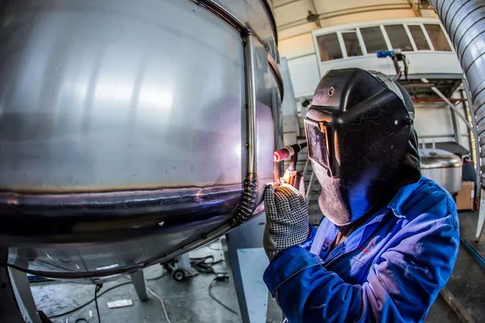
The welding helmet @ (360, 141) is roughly 0.225 meters across.
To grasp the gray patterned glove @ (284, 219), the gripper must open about 0.094 meters.
